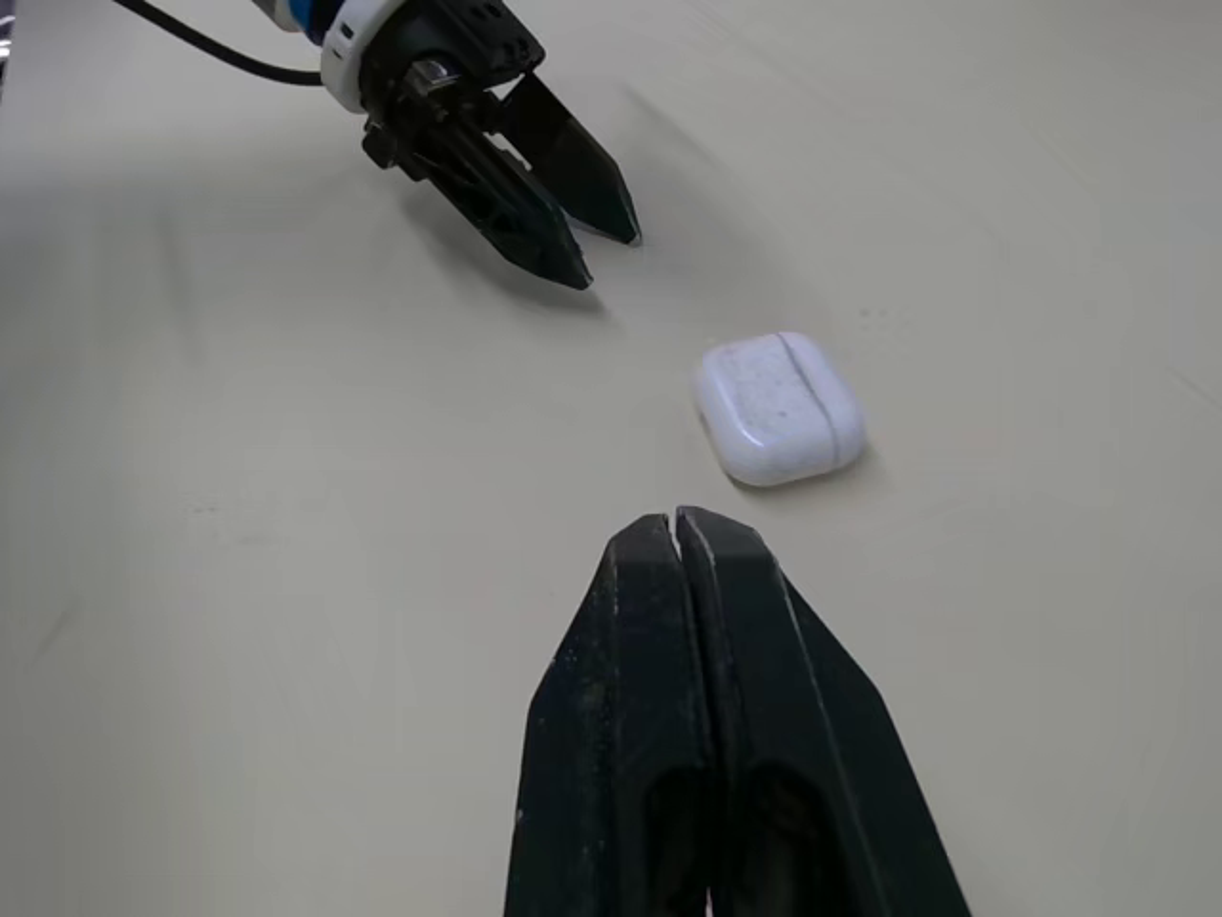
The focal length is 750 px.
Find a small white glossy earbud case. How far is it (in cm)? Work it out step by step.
Position in the image: (783, 419)
Edges: (707, 425), (848, 390)
Apparent size = sqrt((848 - 707)^2 + (425 - 390)^2) = 145 px
Physical size: about 4.4 cm
Distance from the camera = focal length * physical size / apparent size = 750 * 4.4 / 145 = 22.8 cm
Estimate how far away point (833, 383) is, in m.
0.227
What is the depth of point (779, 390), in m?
0.225
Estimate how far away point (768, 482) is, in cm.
21.7
